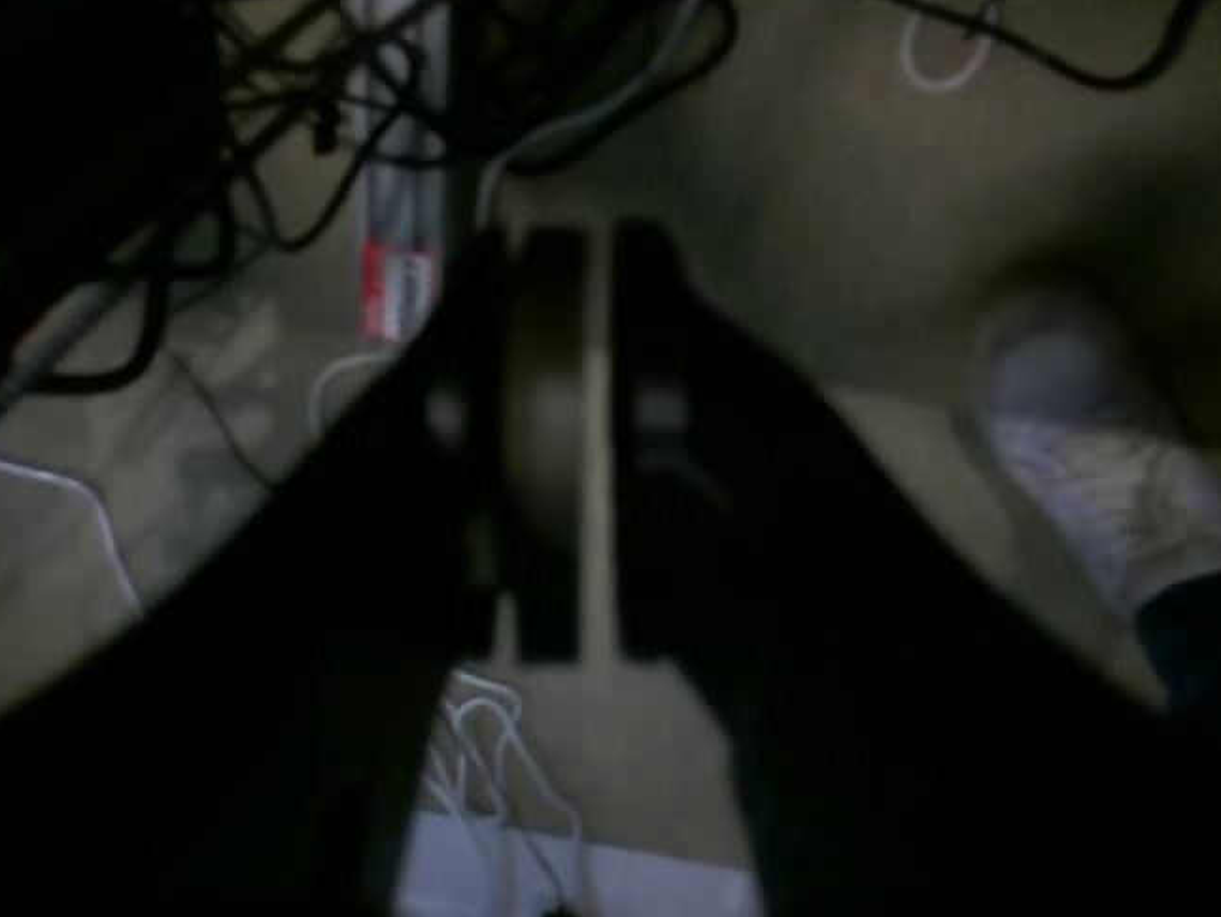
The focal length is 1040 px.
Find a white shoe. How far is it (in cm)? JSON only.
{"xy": [1074, 416], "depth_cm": 65.8}
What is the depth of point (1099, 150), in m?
0.65
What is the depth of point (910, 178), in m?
0.68
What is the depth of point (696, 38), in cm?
64.7
